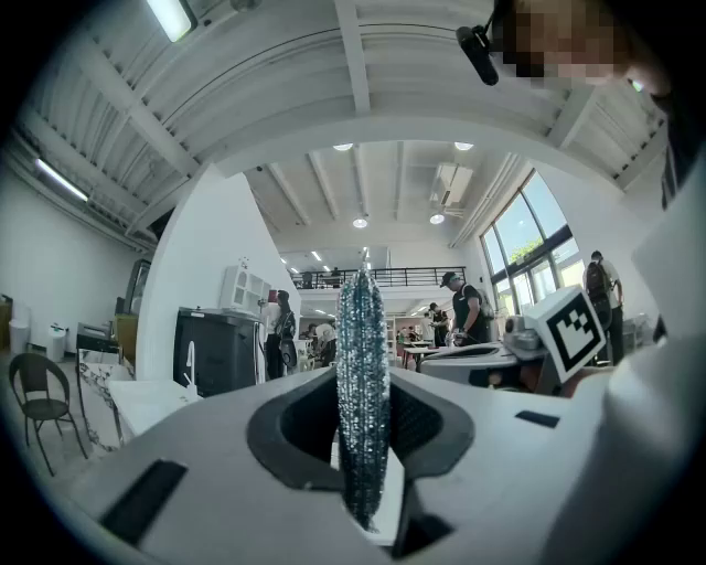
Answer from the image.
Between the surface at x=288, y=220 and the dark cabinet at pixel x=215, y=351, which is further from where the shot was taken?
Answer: The surface at x=288, y=220
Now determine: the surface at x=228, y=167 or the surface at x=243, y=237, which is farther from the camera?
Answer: The surface at x=243, y=237
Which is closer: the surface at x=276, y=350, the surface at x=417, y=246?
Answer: The surface at x=276, y=350
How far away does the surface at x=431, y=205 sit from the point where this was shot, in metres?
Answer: 5.44 m
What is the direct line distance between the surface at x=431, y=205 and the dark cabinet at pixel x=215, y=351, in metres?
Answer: 6.78 m
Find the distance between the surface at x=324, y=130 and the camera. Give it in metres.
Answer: 1.00 m
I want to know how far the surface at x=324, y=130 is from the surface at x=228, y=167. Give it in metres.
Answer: 1.05 m
